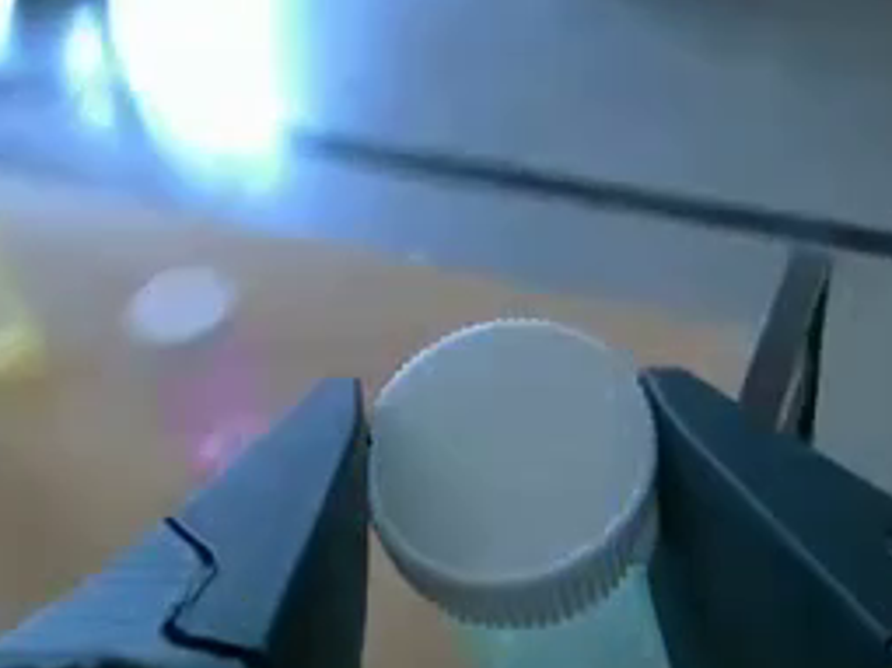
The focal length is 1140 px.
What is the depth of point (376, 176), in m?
2.210
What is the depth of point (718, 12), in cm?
258.0
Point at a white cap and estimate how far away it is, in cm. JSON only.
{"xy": [508, 473], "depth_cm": 9.3}
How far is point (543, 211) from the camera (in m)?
2.056
